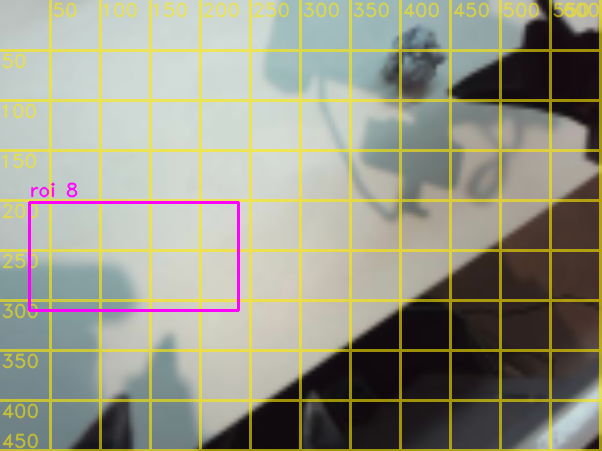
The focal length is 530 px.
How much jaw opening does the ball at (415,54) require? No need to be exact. 30 millimetres
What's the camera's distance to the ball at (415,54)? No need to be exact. 328 millimetres
